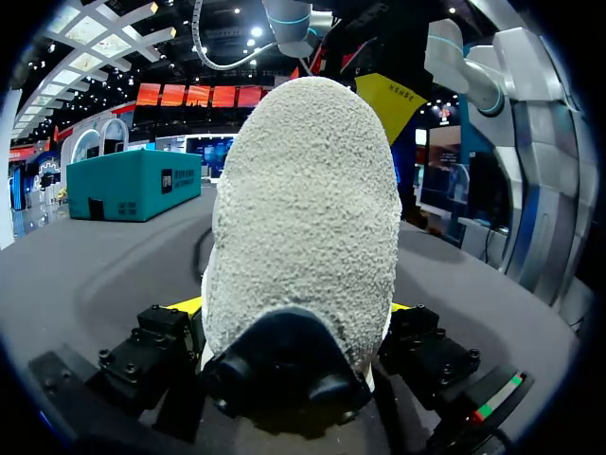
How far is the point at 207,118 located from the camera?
15.886ft

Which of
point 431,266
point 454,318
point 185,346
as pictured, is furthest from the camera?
point 431,266

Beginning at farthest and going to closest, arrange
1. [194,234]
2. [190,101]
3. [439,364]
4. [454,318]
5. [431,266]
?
1. [190,101]
2. [194,234]
3. [431,266]
4. [454,318]
5. [439,364]

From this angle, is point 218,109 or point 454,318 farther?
point 218,109

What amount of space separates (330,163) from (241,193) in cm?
3.0

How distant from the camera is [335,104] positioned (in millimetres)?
61

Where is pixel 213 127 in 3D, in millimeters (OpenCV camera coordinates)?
(-2368, -2858, 4995)

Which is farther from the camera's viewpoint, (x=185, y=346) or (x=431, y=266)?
(x=431, y=266)

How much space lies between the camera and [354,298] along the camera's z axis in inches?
2.29

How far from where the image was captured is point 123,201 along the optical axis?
0.942ft

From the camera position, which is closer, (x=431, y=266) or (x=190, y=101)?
(x=431, y=266)

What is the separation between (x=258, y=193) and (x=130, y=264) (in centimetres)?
20.9

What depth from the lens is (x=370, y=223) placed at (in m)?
0.061

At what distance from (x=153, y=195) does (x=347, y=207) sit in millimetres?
415

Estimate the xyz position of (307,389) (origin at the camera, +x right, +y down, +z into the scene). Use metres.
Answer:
(0.003, 0.045, 0.041)

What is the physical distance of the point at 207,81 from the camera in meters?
4.370

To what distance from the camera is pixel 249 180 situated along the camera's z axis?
6.2cm

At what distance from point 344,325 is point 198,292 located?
137 mm

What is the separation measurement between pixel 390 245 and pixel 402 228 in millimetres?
408

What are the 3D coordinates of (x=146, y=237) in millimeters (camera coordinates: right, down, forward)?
(-226, 18, 244)

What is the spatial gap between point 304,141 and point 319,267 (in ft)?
0.131

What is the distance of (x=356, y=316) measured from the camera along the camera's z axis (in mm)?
58

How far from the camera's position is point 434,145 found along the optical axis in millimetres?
3703
